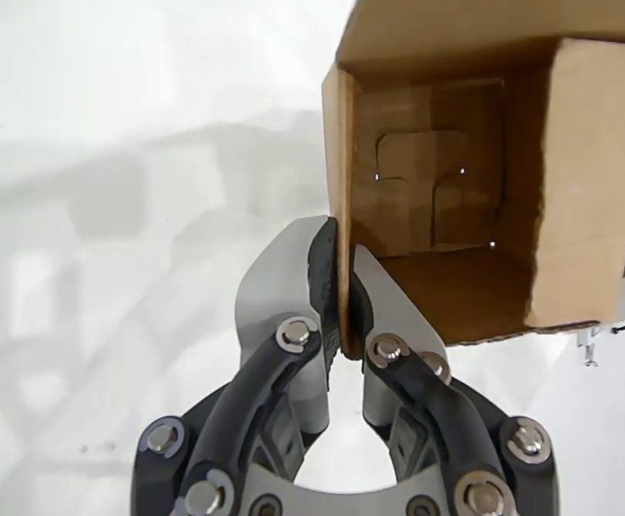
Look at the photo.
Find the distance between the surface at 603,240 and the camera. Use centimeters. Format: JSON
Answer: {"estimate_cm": 10.6}
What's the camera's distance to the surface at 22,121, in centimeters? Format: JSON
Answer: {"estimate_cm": 14.0}
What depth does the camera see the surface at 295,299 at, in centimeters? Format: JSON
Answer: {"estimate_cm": 9.8}
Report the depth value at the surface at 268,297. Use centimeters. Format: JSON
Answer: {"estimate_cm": 9.9}
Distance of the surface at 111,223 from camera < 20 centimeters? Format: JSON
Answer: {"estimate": true}
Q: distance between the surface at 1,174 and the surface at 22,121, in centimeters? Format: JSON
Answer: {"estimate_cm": 2.1}
